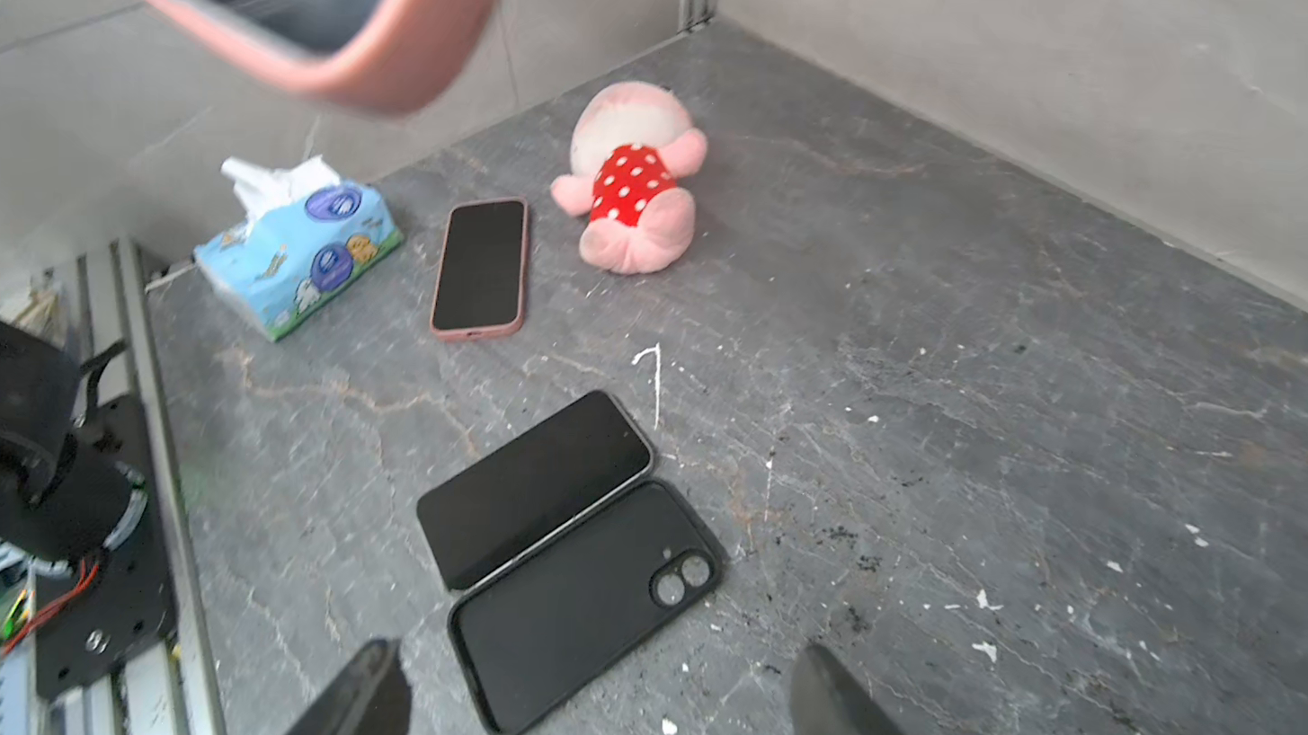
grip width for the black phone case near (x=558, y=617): 2.8 inches
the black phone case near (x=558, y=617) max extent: 6.0 inches
